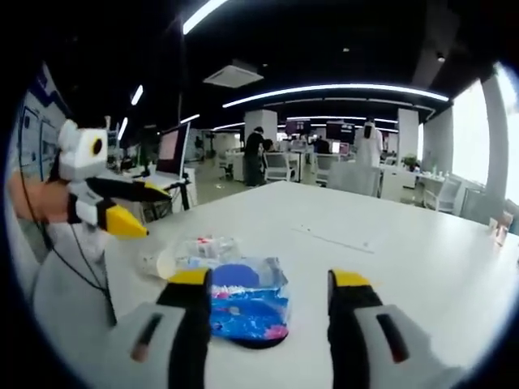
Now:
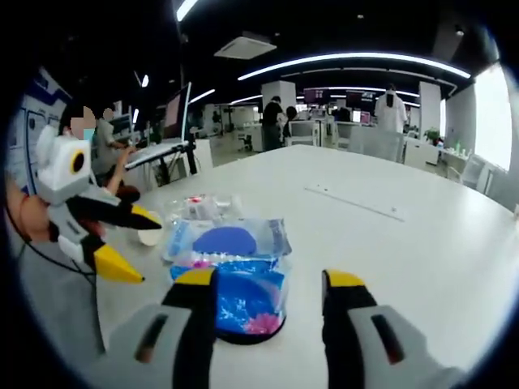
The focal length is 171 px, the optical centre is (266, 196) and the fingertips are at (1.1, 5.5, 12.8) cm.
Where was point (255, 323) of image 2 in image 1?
[268, 331]
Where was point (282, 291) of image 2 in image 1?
[288, 309]
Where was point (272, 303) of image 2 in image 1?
[280, 317]
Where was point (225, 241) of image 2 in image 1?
[233, 276]
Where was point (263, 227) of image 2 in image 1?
[262, 264]
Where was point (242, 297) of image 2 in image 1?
[256, 314]
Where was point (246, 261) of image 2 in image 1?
[256, 291]
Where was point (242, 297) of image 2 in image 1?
[255, 315]
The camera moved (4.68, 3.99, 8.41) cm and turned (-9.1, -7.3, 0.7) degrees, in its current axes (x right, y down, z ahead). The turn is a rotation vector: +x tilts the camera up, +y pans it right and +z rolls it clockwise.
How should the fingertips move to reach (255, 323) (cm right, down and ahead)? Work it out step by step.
Match in image 1: (268, 331)
Lens distortion: too large to triangulate
Estimated depth: about 13.6 cm
Right of the camera: about -1.1 cm
Down from the camera: about 12.8 cm
From the fingertips = (right, down, depth) - fingertips = (-1.1, 12.8, 13.6) - (1.1, 5.5, 12.8) = (-2.2, 7.3, 0.8) cm
Between the fingers? no
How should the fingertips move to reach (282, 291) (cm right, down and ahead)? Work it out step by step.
Match in image 1: (288, 309)
Lens distortion: too large to triangulate
Estimated depth: about 15.4 cm
Right of the camera: about 1.6 cm
Down from the camera: about 9.6 cm
From the fingertips = (right, down, depth) - fingertips = (1.6, 9.6, 15.4) - (1.1, 5.5, 12.8) = (0.5, 4.1, 2.6) cm
Between the fingers? no
